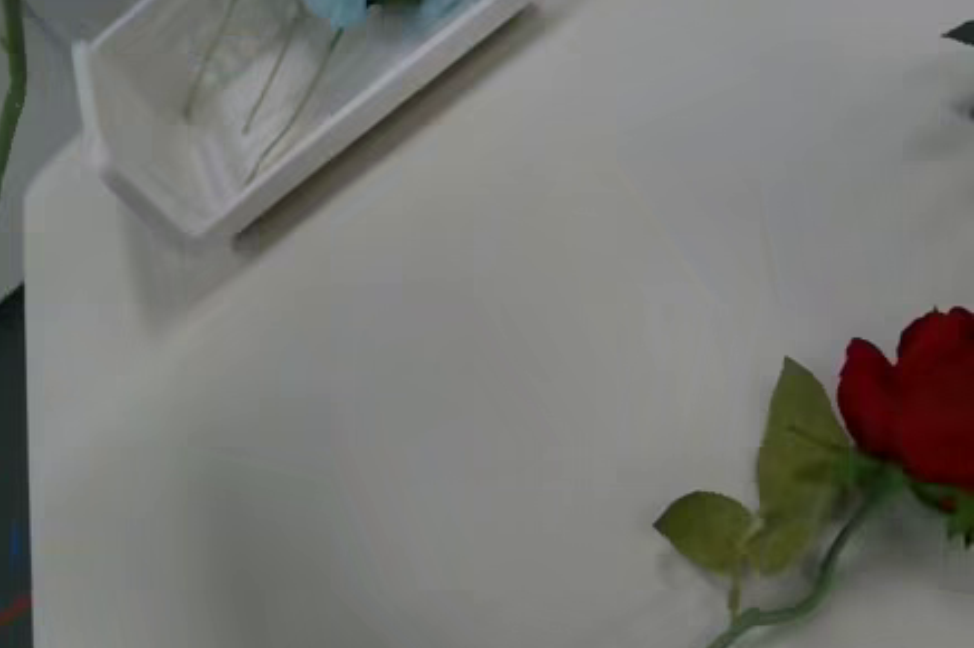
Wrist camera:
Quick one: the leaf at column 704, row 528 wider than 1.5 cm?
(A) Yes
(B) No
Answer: A
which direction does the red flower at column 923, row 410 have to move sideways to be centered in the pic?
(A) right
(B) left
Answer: B
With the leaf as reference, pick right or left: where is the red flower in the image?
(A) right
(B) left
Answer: A
